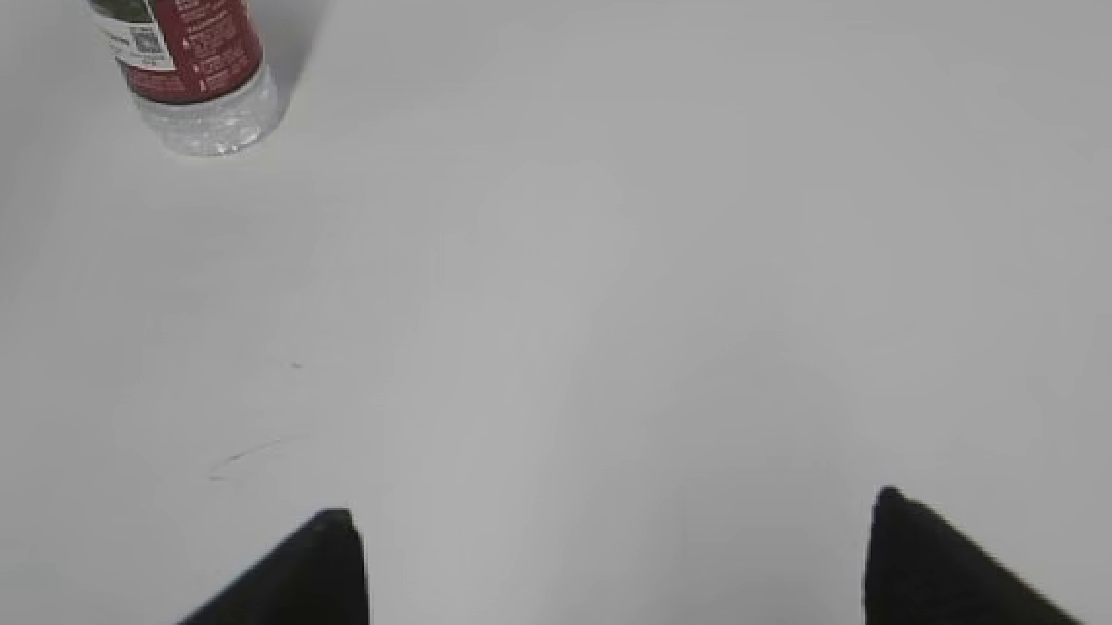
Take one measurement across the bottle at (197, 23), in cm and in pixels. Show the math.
True size ≈ 6.1 cm
Edge pixels: (115, 61), (245, 3)
Size in pixels = sqrt((245 - 115)^2 + (61 - 3)^2) = 142 px
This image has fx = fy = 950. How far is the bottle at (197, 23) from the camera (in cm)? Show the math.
Depth = focal length * true size / size in pixels = 950 * 6.1 / 142 = 40.8 cm
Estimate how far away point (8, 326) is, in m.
0.41
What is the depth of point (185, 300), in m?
0.42
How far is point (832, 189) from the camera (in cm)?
47.9
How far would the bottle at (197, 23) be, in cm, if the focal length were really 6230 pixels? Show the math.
Depth = focal length * true size / size in pixels = 6230 * 6.1 / 142 = 267.6 cm
